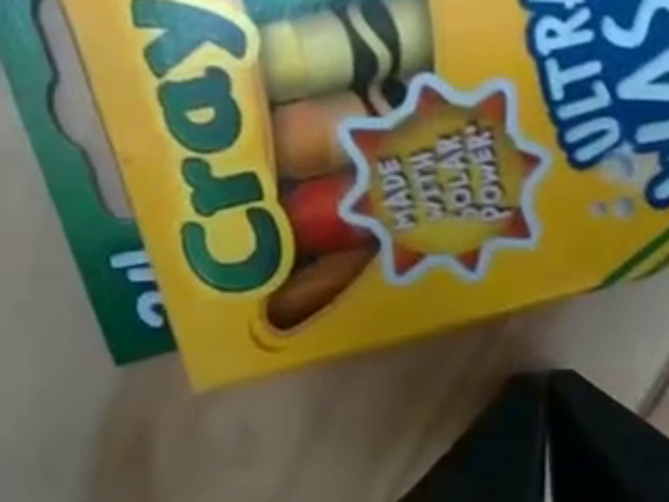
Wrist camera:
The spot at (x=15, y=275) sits 0.11 meters from the camera.
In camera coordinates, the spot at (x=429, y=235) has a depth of 0.08 meters.
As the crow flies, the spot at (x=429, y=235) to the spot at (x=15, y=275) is 0.06 meters.
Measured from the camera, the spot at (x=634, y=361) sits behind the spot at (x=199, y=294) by 0.02 meters.
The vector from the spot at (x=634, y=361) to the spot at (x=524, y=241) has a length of 0.04 meters.
